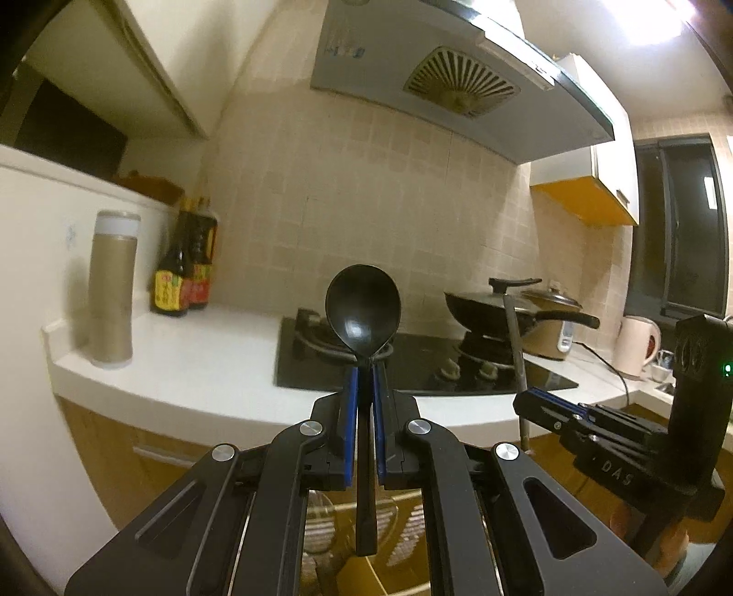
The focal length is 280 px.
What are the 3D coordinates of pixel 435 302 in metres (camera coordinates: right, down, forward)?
(0.244, -0.005, 0.972)

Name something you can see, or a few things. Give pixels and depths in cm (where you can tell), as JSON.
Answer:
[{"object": "kettle", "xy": [637, 344]}, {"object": "black plastic spoon", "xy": [363, 312], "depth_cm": 12.9}, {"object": "tan flask", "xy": [110, 289]}, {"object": "metal spoon handle", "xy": [516, 349]}]

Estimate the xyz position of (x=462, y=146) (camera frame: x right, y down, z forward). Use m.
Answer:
(0.364, -0.594, 0.900)

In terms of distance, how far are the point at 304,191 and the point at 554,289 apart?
1091mm

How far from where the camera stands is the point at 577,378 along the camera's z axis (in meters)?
0.63

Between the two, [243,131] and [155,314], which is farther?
[243,131]

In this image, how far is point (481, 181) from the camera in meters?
0.94

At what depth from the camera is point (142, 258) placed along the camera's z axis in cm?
46.5

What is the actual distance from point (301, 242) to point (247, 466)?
808 millimetres

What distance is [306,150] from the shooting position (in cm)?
77.2

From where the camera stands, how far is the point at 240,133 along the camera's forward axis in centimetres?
70.4

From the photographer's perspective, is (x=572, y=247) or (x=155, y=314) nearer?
(x=155, y=314)

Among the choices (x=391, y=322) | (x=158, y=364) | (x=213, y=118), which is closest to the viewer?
(x=391, y=322)

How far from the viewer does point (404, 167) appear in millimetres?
862

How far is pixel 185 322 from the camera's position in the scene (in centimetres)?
51.7

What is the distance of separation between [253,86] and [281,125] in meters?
0.20

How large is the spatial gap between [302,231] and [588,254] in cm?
142.9

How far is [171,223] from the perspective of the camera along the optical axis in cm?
56.6
